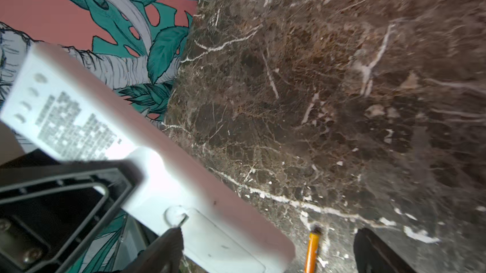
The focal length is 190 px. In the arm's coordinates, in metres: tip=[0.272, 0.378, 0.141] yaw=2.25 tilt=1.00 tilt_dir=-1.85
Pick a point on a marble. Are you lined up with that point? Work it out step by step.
Marble: at (355, 103)
Spot straight below the gripper: (350, 213)
Gap right in the picture ≈ 0.019 m
Gap up in the picture ≈ 0.102 m
Picture right, in the arm's axes = (cos(yaw), sin(yaw)) = (cos(2.25), sin(2.25)) = (-0.628, 0.778)
Picture up, in the arm's axes = (-sin(yaw), cos(yaw)) = (-0.778, -0.628)
Move = gap right × picture right + gap up × picture up = 0.019 × (-0.628, 0.778) + 0.102 × (-0.778, -0.628) = (-0.091, -0.049) m
Goal = tip + move = (0.272, 0.378) + (-0.091, -0.049) = (0.181, 0.329) m
Length of the move = √((-0.091)² + (-0.049)²) = 0.103 m
Lined up (within 0.02 m)? 0.103 ≥ 0.02, so no
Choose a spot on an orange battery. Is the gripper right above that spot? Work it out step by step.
Orange battery: at (313, 235)
Spot straight below the gripper: (350, 213)
Gap right in the picture ≈ -0.037 m
Gap up in the picture ≈ -0.022 m
Picture right, in the arm's axes = (cos(yaw), sin(yaw)) = (cos(2.25), sin(2.25)) = (-0.628, 0.778)
Picture up, in the arm's axes = (-sin(yaw), cos(yaw)) = (-0.778, -0.628)
Move = gap right × picture right + gap up × picture up = -0.037 × (-0.628, 0.778) + (-0.022) × (-0.778, -0.628) = (0.040, -0.015) m
Goal = tip + move = (0.272, 0.378) + (0.040, -0.015) = (0.312, 0.363) m
Length of the move = √(0.040² + (-0.015)²) = 0.043 m
Lined up (within 0.02 m)? 0.043 ≥ 0.02, so no
